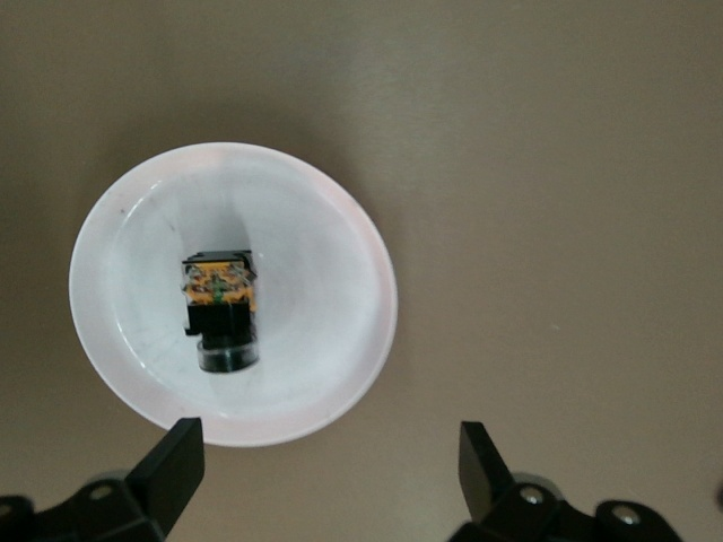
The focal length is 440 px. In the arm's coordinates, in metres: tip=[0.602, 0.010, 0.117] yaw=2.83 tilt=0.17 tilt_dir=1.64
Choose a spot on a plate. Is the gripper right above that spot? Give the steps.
Plate: pixel (207, 197)
Spot straight below the gripper: (333, 320)
Error right in the picture ≈ -0.070 m
Error up in the picture ≈ 0.077 m
Picture right, in the arm's axes = (cos(yaw), sin(yaw)) = (cos(2.83), sin(2.83)) = (-0.952, 0.307)
Picture up, in the arm's axes = (-sin(yaw), cos(yaw)) = (-0.307, -0.952)
Move = error right × picture right + error up × picture up = -0.070 × (-0.952, 0.307) + 0.077 × (-0.307, -0.952) = (0.043, -0.095) m
Target = tip + move = (0.602, 0.010) + (0.043, -0.095) = (0.645, -0.085) m
Distance to move = √(0.043² + (-0.095)²) = 0.104 m
Lined up (within 0.02 m)? 0.104 ≥ 0.02, so no
